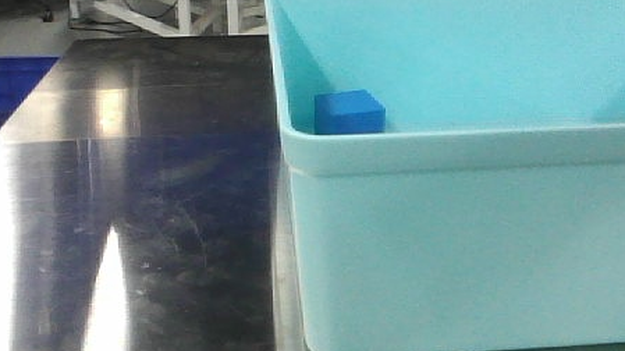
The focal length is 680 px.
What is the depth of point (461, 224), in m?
0.24
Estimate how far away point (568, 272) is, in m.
0.26
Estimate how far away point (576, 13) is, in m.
0.46
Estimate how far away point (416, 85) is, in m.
0.47
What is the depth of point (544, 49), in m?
0.47
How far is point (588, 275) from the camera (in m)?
0.26
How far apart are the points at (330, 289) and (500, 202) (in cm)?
6.9
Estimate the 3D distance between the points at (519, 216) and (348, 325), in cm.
7.5
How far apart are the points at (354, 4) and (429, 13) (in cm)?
5.0
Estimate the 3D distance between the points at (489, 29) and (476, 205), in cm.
24.2
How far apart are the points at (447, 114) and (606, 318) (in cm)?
22.3
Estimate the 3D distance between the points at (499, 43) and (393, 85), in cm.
7.6
